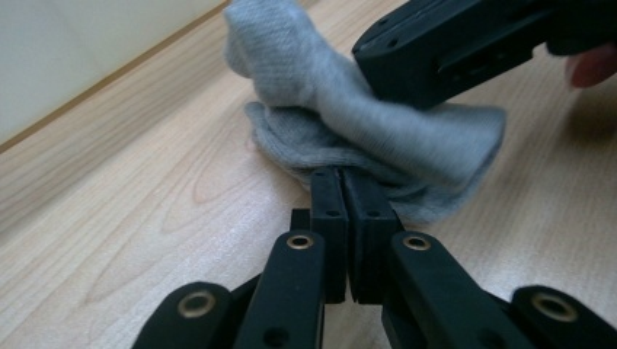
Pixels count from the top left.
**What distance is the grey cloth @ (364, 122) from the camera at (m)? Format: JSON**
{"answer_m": 0.083}

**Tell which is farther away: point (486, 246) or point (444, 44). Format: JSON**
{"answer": "point (486, 246)"}

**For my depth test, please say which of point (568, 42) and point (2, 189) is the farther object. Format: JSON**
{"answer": "point (2, 189)"}

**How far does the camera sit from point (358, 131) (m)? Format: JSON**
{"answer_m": 0.085}

